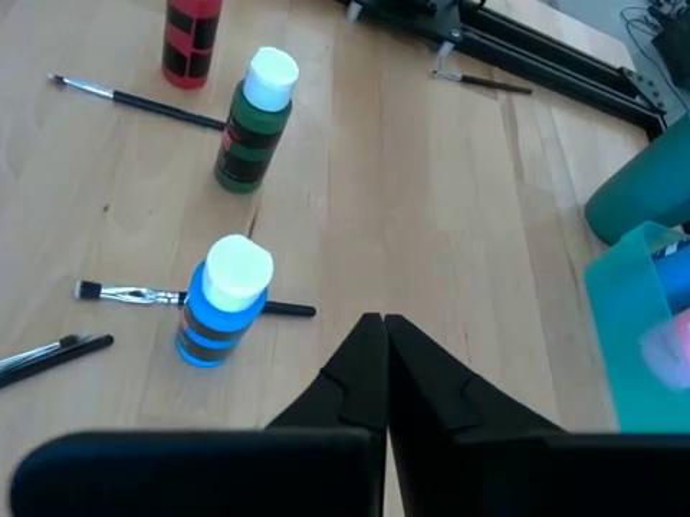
Please provide the camera-relative position of the thin paintbrush as an (x, y, z) triple in meters, using the convention x right, y down, z forward.

(-0.118, 0.023, 0.260)

